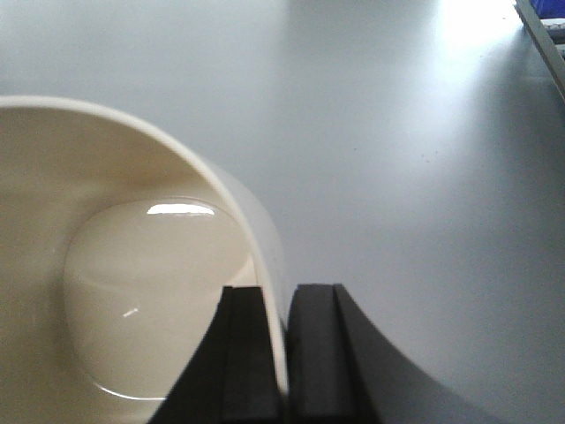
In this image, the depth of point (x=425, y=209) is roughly 54.0 in.
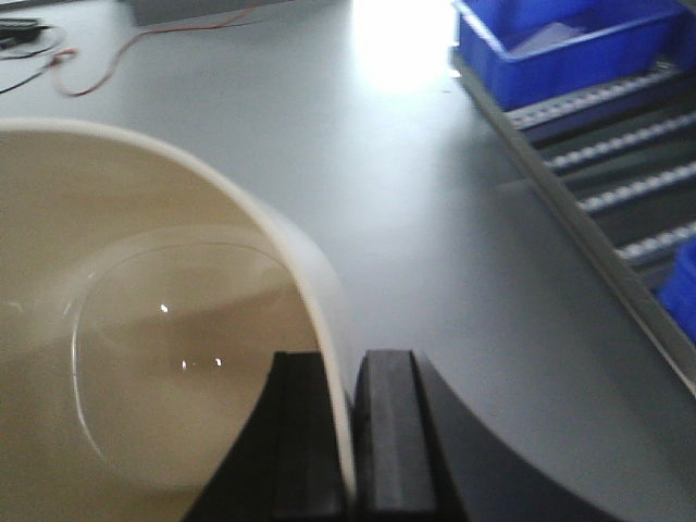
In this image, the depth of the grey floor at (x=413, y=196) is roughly 60.4 in.
